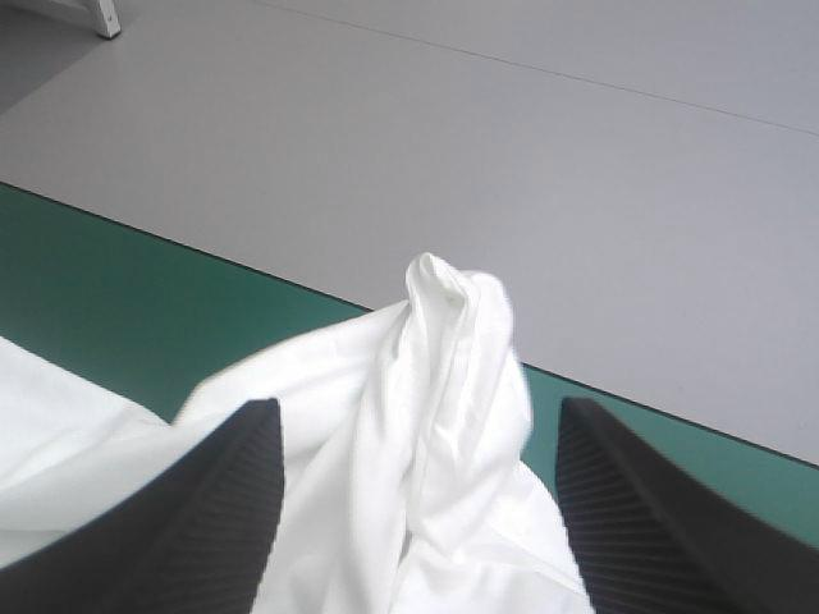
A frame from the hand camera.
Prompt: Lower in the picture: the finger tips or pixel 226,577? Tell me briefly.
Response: Pixel 226,577 is lower in the picture.

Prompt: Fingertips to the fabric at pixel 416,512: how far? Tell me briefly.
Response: About 14 cm from the fabric at pixel 416,512.

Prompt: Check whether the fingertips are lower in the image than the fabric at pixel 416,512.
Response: No.

